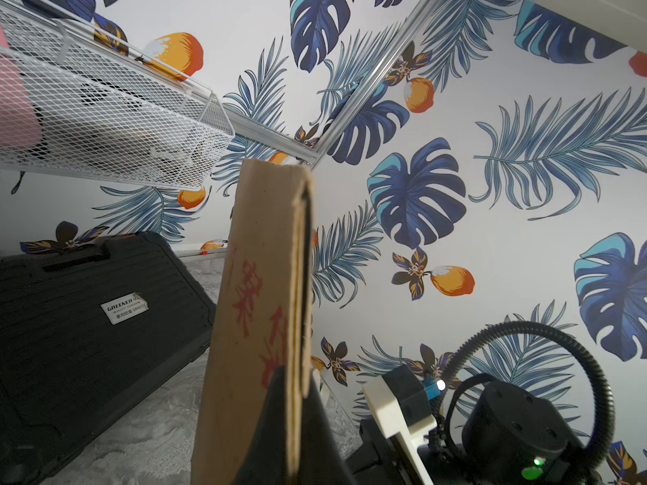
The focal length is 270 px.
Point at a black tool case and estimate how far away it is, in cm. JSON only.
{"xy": [32, 371], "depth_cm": 33.4}
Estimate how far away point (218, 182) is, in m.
0.680
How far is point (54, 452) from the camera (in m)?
0.301
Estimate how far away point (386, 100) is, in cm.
74.0
